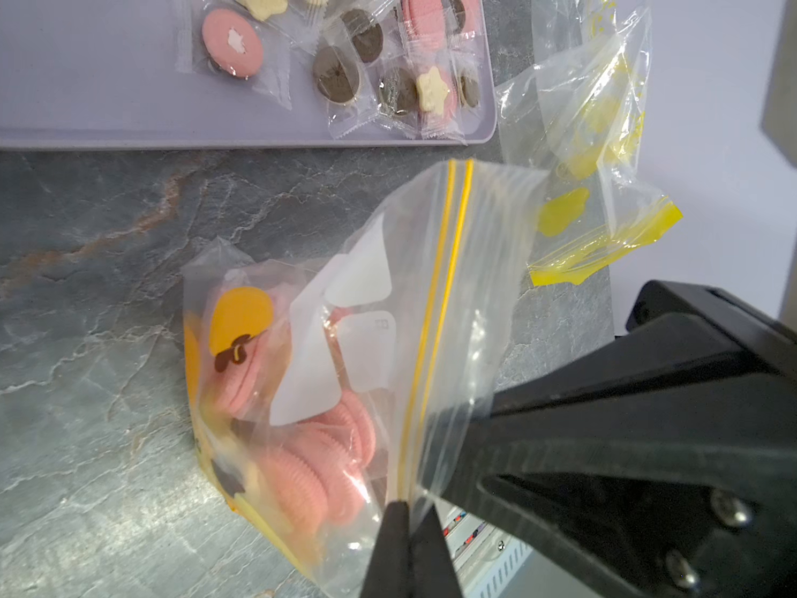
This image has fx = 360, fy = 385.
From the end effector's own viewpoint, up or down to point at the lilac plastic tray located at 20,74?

up

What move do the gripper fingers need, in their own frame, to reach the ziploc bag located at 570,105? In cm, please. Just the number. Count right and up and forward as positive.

15.7, 10.0, 32.0

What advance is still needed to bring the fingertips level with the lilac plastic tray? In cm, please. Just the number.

11.2

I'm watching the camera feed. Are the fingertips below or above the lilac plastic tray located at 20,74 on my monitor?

below

